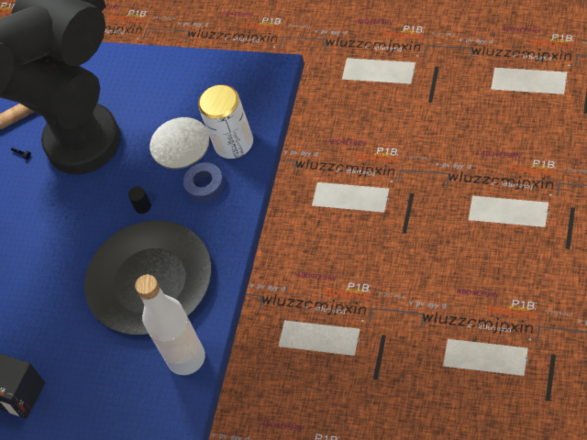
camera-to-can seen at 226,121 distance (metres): 2.21
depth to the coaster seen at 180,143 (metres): 2.33
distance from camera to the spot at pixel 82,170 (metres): 2.32
